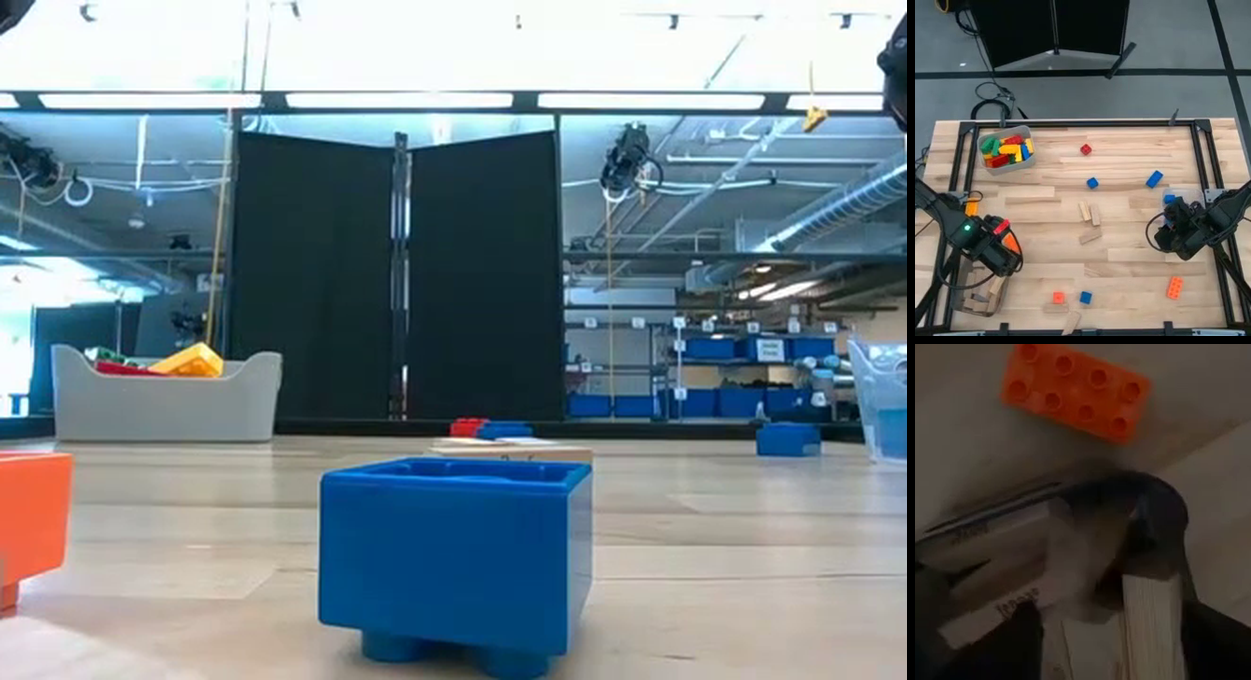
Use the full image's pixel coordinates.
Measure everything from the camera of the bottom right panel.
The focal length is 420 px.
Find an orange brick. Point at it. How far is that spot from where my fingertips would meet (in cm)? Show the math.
Where the fingertips would meet: pixel (1115, 619), depth ≈ 11.0 cm
Orange brick: pixel (1077, 386), depth ≈ 18.9 cm
Ahead = object depth - fingertip depth = 18.9 - 11.0 = 7.9 cm
Right of the fingertips ≈ -1.0 cm
Down from the fingertips ≈ -9.2 cm
Straight-line distance = √(ahead² + right² + down²) = √(7.9² + (-1.0)² + (-9.2)²) = 12.2 cm
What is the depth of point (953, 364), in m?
0.202
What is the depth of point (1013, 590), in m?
0.195
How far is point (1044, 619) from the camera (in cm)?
19.8
